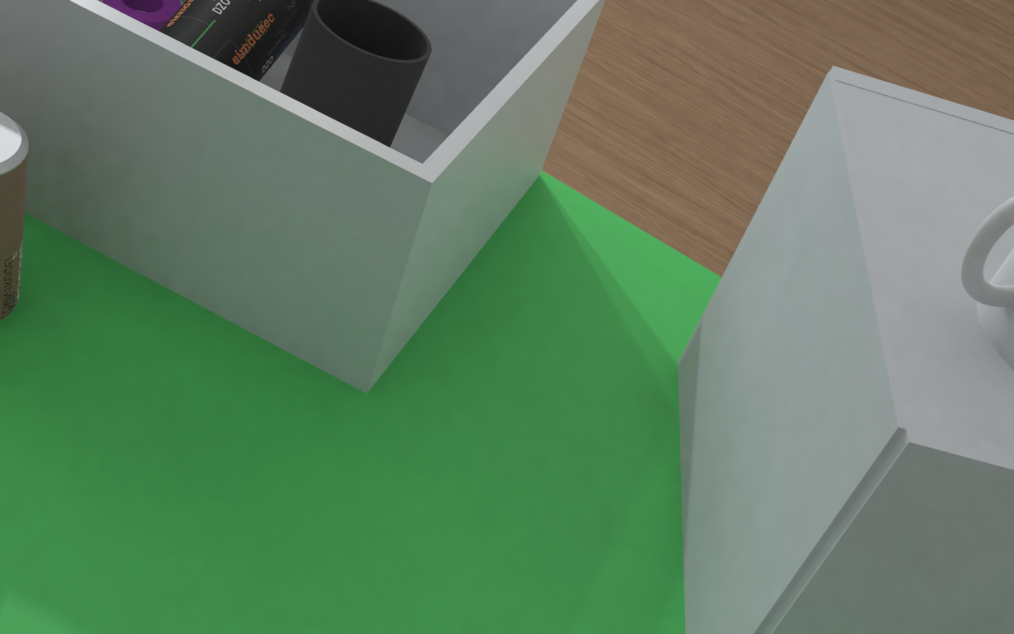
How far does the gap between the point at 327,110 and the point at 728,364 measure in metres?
0.300

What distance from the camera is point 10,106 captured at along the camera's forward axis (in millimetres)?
836

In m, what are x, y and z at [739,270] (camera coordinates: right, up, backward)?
(0.149, 0.030, -0.871)

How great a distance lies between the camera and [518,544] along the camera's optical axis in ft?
2.619

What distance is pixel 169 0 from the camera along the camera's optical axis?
3.509 feet

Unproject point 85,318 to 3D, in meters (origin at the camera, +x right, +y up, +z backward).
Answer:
(-0.257, -0.001, -0.832)

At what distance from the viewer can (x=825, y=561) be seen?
0.628 meters

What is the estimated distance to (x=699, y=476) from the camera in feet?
2.749

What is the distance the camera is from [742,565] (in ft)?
2.369

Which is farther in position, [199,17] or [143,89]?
[199,17]

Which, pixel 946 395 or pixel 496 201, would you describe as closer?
pixel 946 395

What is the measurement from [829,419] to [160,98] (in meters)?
0.417

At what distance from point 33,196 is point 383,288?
249 millimetres

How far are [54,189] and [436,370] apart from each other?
268 mm

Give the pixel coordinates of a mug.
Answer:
[354,71]

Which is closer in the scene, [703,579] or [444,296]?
[703,579]

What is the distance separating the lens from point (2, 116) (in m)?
0.756

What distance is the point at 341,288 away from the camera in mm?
811
